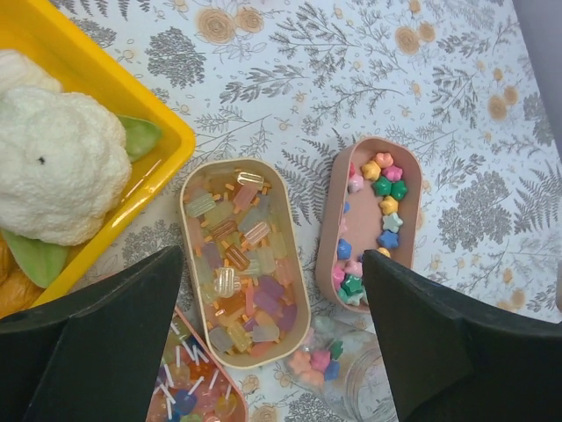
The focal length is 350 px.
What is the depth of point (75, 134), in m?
0.235
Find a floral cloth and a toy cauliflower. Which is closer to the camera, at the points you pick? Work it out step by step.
Floral cloth: pixel (282, 83), depth ≈ 38.8 cm
Toy cauliflower: pixel (65, 164), depth ≈ 22.8 cm
Depths: 22.8 < 38.8
Answer: toy cauliflower
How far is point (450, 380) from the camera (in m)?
0.075
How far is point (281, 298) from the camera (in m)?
0.344
